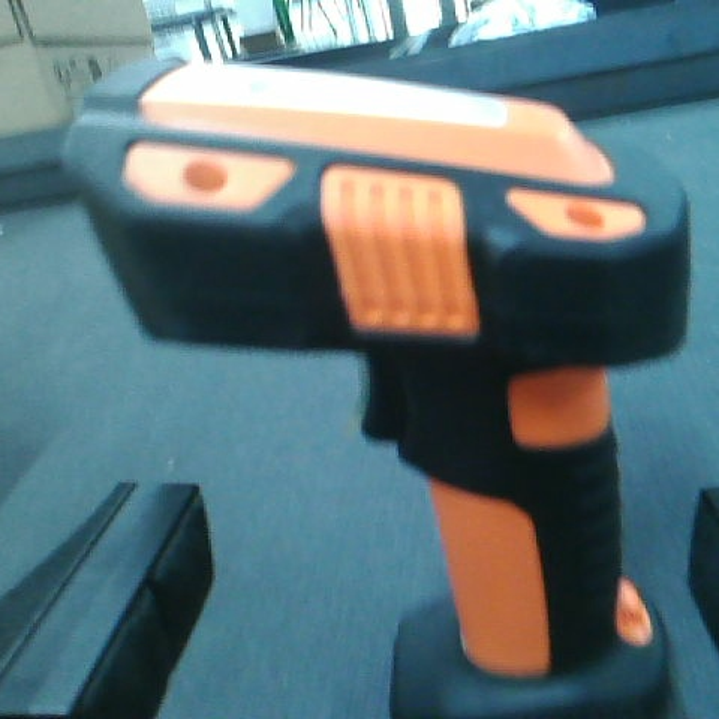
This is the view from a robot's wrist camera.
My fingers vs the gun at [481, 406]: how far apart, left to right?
0.007m right.
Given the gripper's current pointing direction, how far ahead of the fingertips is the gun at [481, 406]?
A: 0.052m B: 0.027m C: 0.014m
B
